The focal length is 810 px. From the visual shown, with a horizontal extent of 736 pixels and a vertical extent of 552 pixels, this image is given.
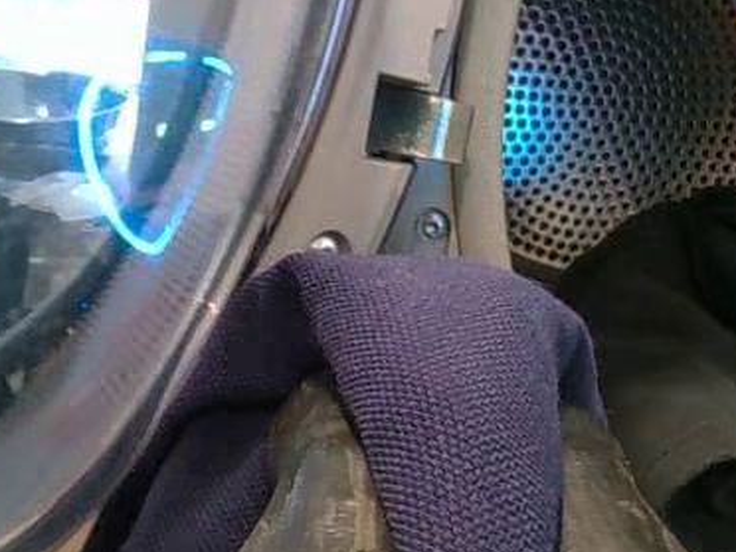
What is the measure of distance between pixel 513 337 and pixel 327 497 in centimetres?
2.5

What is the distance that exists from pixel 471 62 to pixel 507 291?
176mm

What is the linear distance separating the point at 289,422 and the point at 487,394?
22 millimetres

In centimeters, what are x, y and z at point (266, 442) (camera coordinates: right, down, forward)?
(-1.2, 2.0, 9.3)

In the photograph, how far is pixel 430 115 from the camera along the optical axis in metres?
0.218

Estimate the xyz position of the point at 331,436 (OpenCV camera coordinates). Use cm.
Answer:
(-0.3, 1.4, 6.9)

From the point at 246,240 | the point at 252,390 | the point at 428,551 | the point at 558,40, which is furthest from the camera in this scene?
the point at 558,40

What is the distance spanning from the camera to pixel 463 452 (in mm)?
63

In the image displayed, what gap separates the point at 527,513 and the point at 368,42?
0.528ft

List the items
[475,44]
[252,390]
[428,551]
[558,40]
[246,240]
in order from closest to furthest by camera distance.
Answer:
[428,551] < [252,390] < [246,240] < [475,44] < [558,40]

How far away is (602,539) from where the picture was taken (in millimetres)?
59

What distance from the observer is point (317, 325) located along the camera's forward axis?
0.274 ft

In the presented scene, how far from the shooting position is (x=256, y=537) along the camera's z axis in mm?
64

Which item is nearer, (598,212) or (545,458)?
(545,458)

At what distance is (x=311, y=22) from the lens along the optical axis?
188 mm

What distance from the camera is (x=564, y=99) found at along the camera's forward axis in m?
0.727

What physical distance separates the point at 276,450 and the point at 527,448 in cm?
2.7

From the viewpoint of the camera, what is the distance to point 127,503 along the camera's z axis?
13.8cm

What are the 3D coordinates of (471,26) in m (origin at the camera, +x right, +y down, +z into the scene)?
(0.031, -0.073, 0.244)

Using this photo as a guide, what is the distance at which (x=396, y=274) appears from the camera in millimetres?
85

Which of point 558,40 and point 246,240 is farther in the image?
point 558,40

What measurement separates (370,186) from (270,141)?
35mm

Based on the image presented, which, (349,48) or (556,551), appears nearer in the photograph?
(556,551)
